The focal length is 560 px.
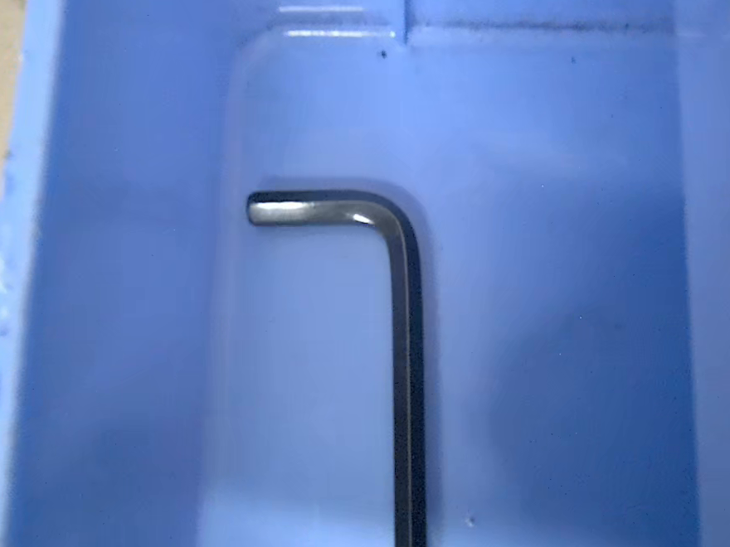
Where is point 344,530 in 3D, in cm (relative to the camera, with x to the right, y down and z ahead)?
(-0.5, 6.2, 14.3)

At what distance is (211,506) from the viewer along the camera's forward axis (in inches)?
5.80

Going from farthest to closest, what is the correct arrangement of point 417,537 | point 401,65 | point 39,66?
point 401,65, point 417,537, point 39,66

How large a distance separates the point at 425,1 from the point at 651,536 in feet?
0.472

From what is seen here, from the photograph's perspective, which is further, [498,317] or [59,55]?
[498,317]

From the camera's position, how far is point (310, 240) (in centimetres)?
15.8

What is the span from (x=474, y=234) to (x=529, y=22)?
0.059m

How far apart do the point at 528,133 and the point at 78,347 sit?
0.401 ft

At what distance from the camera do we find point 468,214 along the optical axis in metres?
0.155

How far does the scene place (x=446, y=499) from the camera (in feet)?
0.468

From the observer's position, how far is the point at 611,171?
15.4 cm

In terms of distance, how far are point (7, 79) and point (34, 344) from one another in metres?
0.126

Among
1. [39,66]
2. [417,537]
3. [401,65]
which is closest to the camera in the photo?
[39,66]

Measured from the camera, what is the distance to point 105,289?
4.15 inches

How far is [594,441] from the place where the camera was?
142 mm

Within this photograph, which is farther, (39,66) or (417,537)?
(417,537)

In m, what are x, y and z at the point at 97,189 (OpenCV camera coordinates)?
(-0.046, -0.013, 0.103)

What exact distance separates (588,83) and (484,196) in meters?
0.044

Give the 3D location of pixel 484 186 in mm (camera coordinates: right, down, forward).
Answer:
(34, -23, 156)

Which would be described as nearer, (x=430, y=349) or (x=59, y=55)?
(x=59, y=55)

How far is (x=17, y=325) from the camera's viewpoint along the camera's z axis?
0.277ft

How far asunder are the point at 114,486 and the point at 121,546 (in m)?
0.012

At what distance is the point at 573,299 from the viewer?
0.488ft
